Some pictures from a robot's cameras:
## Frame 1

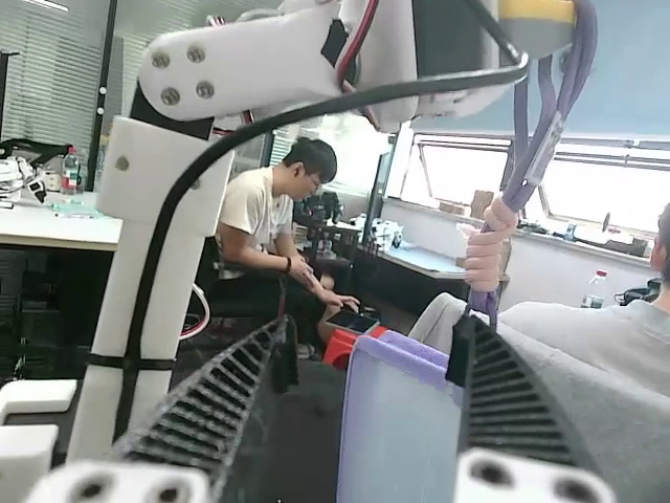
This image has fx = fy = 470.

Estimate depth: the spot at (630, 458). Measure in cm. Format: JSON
{"value_cm": 48.3}
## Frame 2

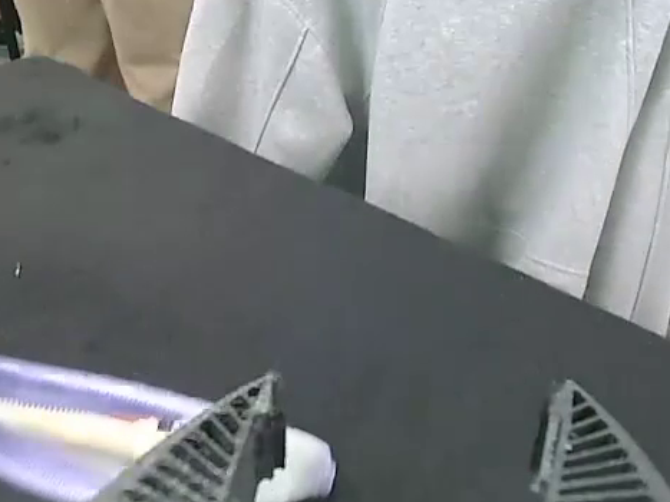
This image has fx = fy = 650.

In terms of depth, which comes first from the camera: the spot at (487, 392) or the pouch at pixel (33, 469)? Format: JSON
{"value": "pouch at pixel (33, 469)"}
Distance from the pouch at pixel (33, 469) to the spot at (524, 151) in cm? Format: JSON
{"value_cm": 47.3}
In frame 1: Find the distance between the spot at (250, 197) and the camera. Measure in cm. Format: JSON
{"value_cm": 163.4}
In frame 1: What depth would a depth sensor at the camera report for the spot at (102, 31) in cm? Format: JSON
{"value_cm": 226.0}
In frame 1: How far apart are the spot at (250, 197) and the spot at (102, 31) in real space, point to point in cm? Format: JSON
{"value_cm": 132.7}
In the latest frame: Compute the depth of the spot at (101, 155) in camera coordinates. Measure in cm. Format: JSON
{"value_cm": 59.0}
